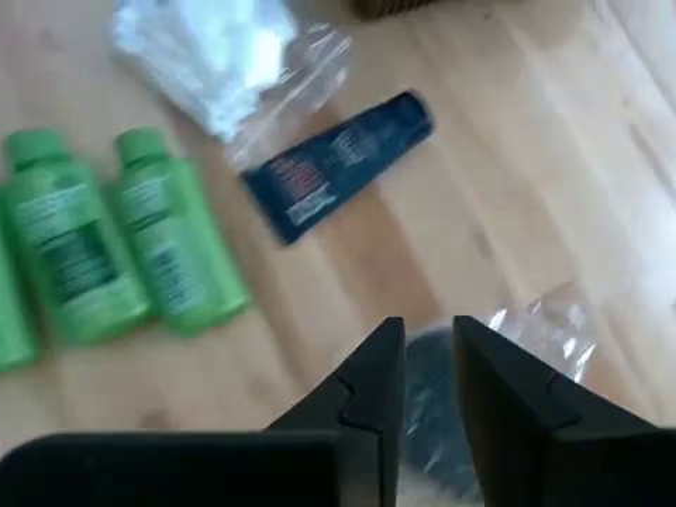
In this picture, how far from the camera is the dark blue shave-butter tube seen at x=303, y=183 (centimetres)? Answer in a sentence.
In this image, the depth of the dark blue shave-butter tube seen at x=303, y=183 is roughly 23.7 cm.
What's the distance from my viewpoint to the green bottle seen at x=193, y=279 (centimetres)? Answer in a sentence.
Seen from the camera, the green bottle seen at x=193, y=279 lies at a depth of 20.0 cm.
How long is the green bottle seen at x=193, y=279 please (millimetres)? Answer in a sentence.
A ruler laid along the green bottle seen at x=193, y=279 would read about 99 mm.
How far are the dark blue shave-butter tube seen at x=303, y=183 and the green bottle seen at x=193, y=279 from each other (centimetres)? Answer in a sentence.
The dark blue shave-butter tube seen at x=303, y=183 and the green bottle seen at x=193, y=279 are 7.3 cm apart.
